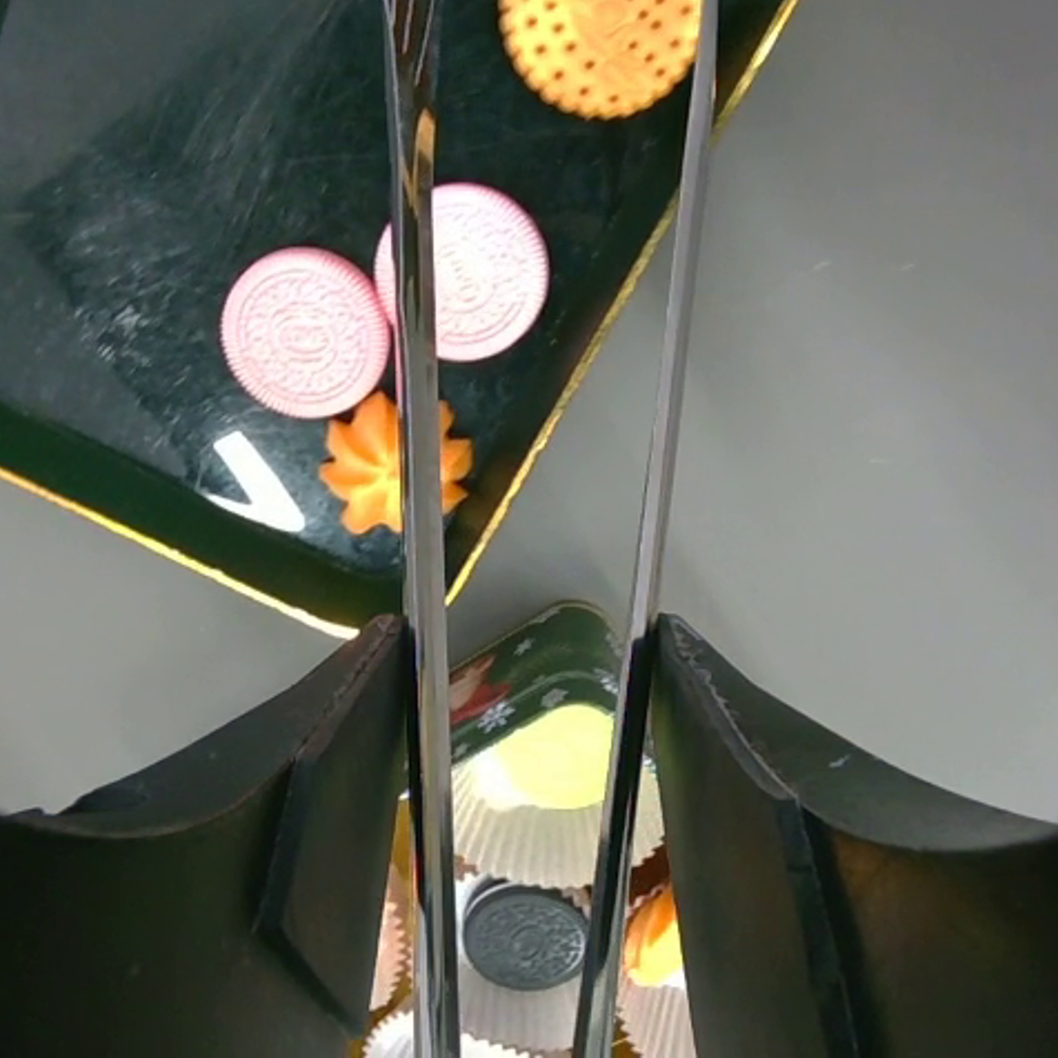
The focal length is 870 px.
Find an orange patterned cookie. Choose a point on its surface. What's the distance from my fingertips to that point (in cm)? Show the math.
Where the fingertips would meet: pixel (528, 637), depth ≈ 14.9 cm
Orange patterned cookie: pixel (596, 52), depth ≈ 20.2 cm
Ahead = object depth - fingertip depth = 20.2 - 14.9 = 5.3 cm
Right of the fingertips ≈ 1.6 cm
Down from the fingertips ≈ -13.0 cm
Straight-line distance = √(ahead² + right² + down²) = √(5.3² + 1.6² + (-13.0)²) = 14.1 cm
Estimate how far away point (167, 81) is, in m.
0.22
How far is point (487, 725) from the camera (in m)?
0.23
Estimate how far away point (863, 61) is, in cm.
21.4
